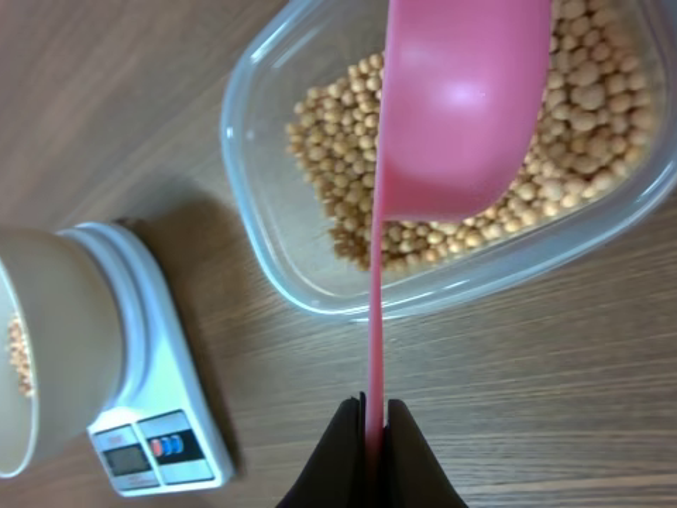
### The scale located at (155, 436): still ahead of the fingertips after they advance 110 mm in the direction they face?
yes

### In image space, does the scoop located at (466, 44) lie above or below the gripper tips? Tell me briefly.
In the shot, the scoop located at (466, 44) is above the gripper tips.

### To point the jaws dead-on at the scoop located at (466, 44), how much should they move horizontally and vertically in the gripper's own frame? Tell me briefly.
You'd go 18 mm to the right and 71 mm up.

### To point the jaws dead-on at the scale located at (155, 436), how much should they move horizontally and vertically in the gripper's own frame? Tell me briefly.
Adjust 166 mm to the left and 196 mm down.

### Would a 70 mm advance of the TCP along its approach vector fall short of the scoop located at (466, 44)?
no

